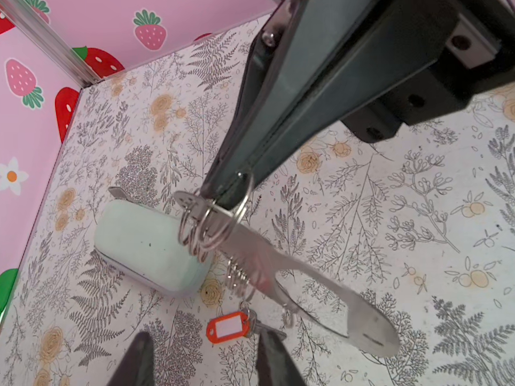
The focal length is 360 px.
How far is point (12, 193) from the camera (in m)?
0.631
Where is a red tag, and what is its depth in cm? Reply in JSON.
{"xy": [228, 327], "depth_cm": 36.9}
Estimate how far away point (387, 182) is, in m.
0.365
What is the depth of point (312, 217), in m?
0.386
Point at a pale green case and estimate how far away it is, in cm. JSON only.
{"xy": [135, 233], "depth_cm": 43.3}
